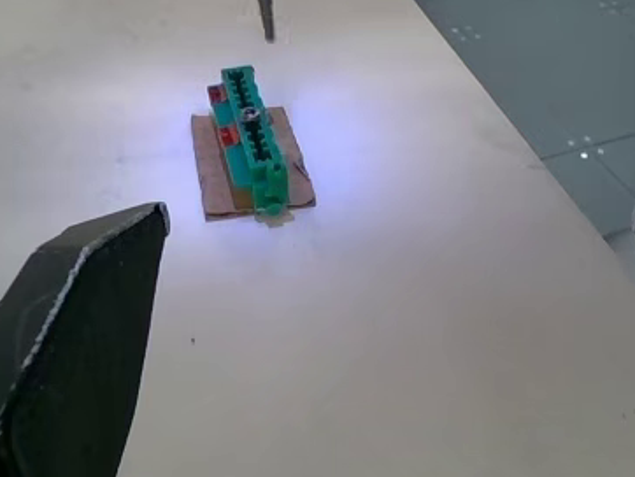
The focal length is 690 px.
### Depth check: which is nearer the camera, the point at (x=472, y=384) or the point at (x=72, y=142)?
The point at (x=472, y=384).

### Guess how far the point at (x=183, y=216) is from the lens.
0.175 metres.

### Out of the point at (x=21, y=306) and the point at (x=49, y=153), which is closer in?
The point at (x=21, y=306).

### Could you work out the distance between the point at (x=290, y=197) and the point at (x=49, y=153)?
0.068 metres.

